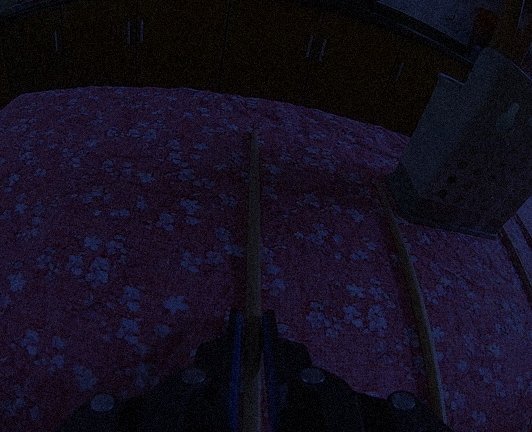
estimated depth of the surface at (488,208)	200 millimeters
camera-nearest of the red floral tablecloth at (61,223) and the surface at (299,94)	the red floral tablecloth at (61,223)
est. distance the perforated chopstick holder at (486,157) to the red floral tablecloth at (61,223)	281 millimeters
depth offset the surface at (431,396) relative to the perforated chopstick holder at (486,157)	-52 millimeters
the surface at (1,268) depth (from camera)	112 millimeters
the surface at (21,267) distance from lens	117 millimeters
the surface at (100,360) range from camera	99 millimeters
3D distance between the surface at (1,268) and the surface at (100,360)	86 millimeters
